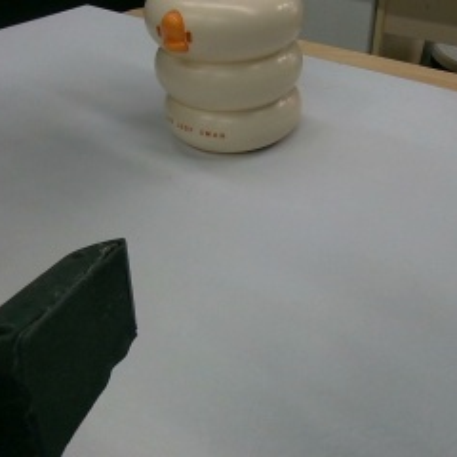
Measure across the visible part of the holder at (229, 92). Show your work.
Physical size ≈ 9.4 cm
Opposite edges: (157, 77), (298, 77)
Size in pixels = 298 − 157 = 141 px
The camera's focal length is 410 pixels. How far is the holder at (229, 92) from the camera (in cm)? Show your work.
Distance = focal length × physical size ÷ size in pixels = 410 × 9.4 ÷ 141 = 27.3 cm
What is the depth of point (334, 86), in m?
0.39
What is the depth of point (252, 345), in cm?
18.5
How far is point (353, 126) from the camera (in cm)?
33.0
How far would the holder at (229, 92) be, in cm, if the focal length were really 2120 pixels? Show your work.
Distance = focal length × physical size ÷ size in pixels = 2120 × 9.4 ÷ 141 = 141.3 cm
